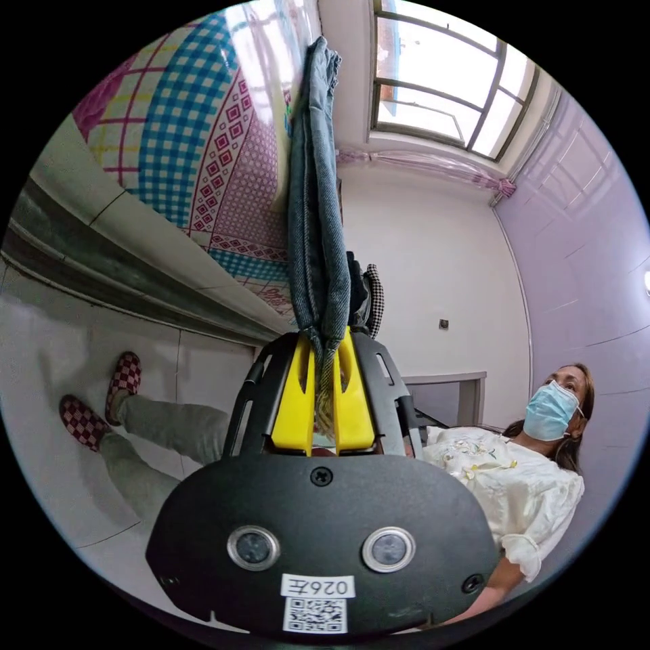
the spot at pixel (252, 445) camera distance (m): 0.06
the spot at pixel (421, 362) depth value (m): 1.58
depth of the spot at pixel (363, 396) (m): 0.08
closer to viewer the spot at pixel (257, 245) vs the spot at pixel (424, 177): spot at pixel (257, 245)
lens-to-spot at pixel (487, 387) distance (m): 1.48
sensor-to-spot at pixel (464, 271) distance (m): 1.64
